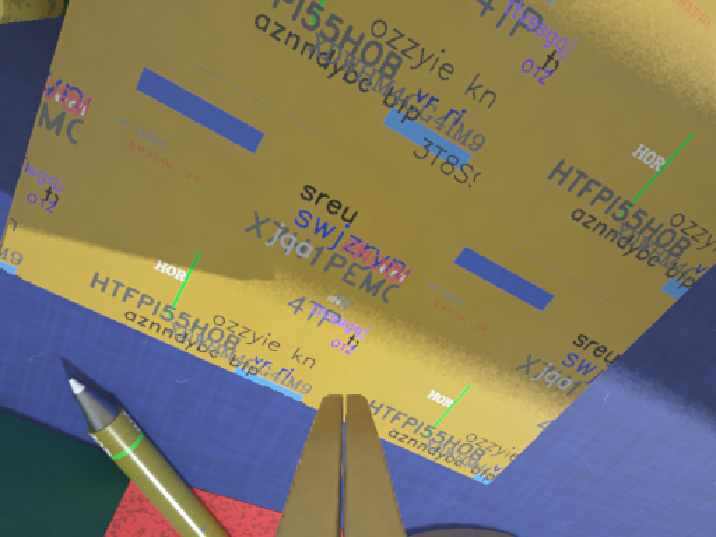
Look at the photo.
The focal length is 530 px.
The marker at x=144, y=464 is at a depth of 6.9 inches.
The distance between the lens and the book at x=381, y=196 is 4.4 inches.
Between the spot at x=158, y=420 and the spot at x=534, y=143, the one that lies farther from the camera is the spot at x=158, y=420.
